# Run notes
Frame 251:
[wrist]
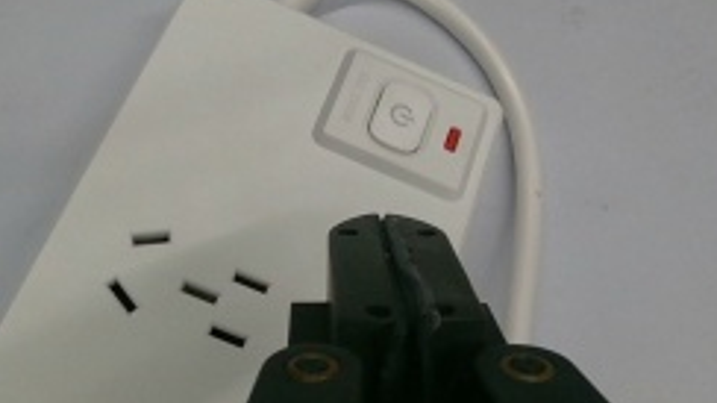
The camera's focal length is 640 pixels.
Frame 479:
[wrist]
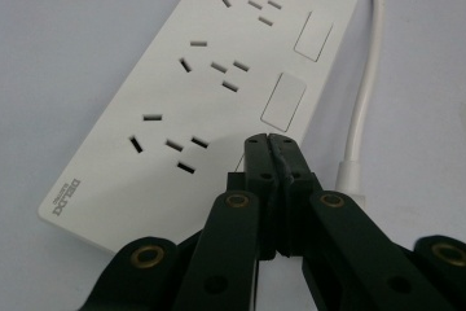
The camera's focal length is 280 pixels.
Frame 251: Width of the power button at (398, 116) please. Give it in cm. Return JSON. {"result_cm": 1.3}
